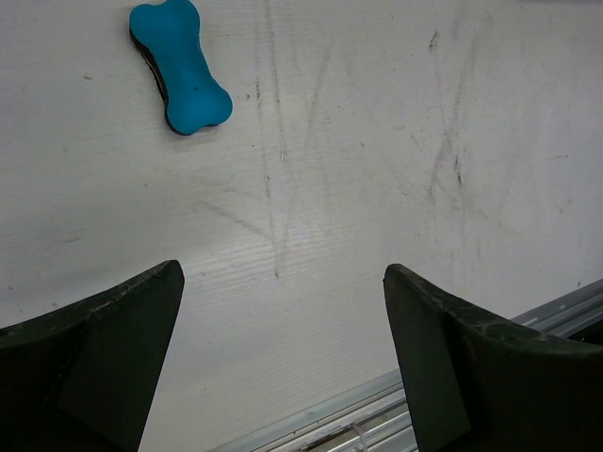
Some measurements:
Check whether the distance from the camera to the blue bone-shaped eraser @ <180, 66> is below 0.4 m. Return a boolean.
true
Depth estimate for the point at <550, 65>, please. A rough figure will do. Tell me briefly.
Maybe 0.35 m.
Give the depth of the point at <296, 137> relative to the camera. A rough figure will do. Tell me briefly.
Its depth is about 0.26 m.
In this image, which is closer: the point at <430, 381> or the point at <269, 257>? Tell me briefly.
Pretty sure it's the point at <430, 381>.
Judging from the image, how far is the point at <269, 257> from the blue bone-shaped eraser @ <180, 66>? A rough figure will do. Tell me briefly.
My estimate is 0.14 m.
Where along the depth axis is the point at <301, 218>, counting from the camera? A rough figure will do. Tell me briefly.
Maybe 0.27 m.
